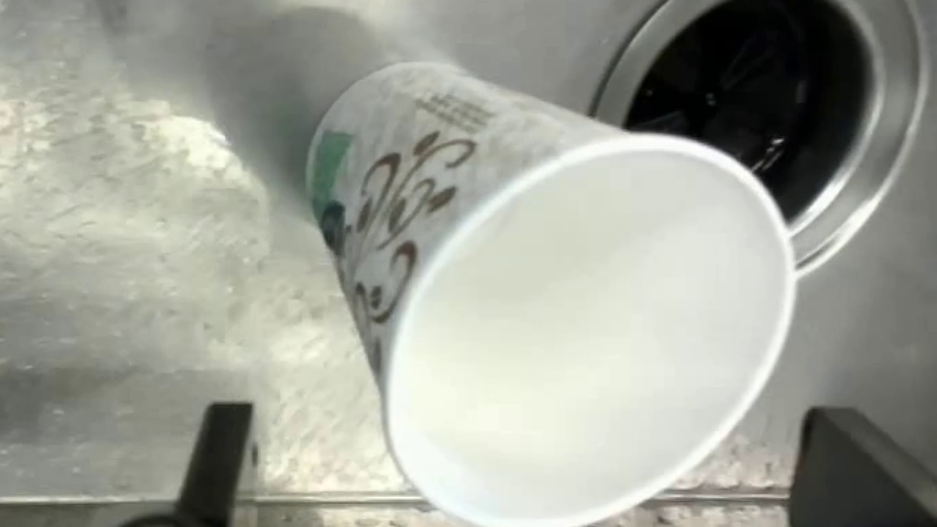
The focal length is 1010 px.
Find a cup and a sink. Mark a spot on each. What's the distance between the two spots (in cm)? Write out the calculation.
Cup: pixel (542, 320), depth ≈ 22.0 cm
Sink: pixel (22, 303), depth ≈ 28.0 cm
Offset across the image ≈ 13.2 cm
Depth offset = 28.0 − 22.0 = 6.0 cm
Straight-line distance = √(offset across the image² + depth offset²) = √(13.2² + 6.0²) = 14.5 cm
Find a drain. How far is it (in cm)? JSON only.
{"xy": [755, 98], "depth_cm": 33.0}
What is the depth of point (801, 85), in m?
0.33
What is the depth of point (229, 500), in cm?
12.7
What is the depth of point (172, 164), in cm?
27.2
